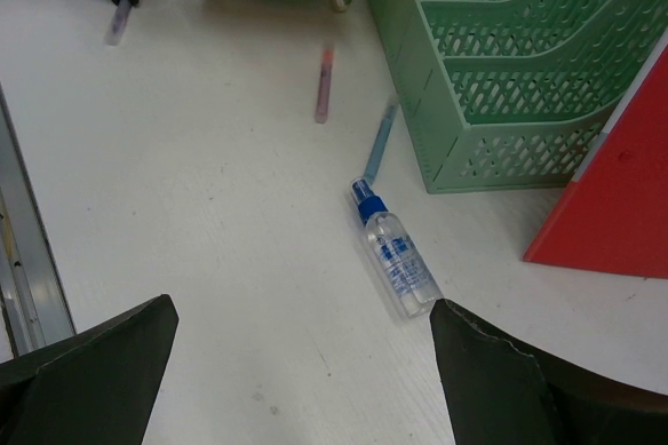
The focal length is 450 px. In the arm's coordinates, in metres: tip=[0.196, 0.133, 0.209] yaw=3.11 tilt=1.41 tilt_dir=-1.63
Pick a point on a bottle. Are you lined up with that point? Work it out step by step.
Bottle: at (411, 284)
Spot straight below the gripper: (277, 418)
Gap right in the picture ~ 0.099 m
Gap up in the picture ~ 0.100 m
Picture right, in the arm's axes = (cos(yaw), sin(yaw)) = (cos(3.11), sin(3.11)) = (-1.000, 0.032)
Picture up, in the arm's axes = (-sin(yaw), cos(yaw)) = (-0.032, -1.000)
Move = gap right * picture right + gap up * picture up = 0.099 * (-1.000, 0.032) + 0.100 * (-0.032, -1.000) = (-0.102, -0.097) m
Target = tip + move = (0.196, 0.133) + (-0.102, -0.097) = (0.094, 0.036) m
Length of the move = sqrt((-0.102)**2 + (-0.097)**2) = 0.141 m
Lined up (within 0.02 m)? 0.141 >= 0.02, so no
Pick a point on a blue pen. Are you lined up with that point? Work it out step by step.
Blue pen: at (379, 149)
Spot straight below the gripper: (277, 418)
Gap right in the picture ~ 0.085 m
Gap up in the picture ~ 0.253 m
Picture right, in the arm's axes = (cos(yaw), sin(yaw)) = (cos(3.11), sin(3.11)) = (-1.000, 0.032)
Picture up, in the arm's axes = (-sin(yaw), cos(yaw)) = (-0.032, -1.000)
Move = gap right * picture right + gap up * picture up = 0.085 * (-1.000, 0.032) + 0.253 * (-0.032, -1.000) = (-0.093, -0.250) m
Target = tip + move = (0.196, 0.133) + (-0.093, -0.250) = (0.103, -0.117) m
Length of the move = sqrt((-0.093)**2 + (-0.250)**2) = 0.267 m
Lined up (within 0.02 m)? 0.267 >= 0.02, so no
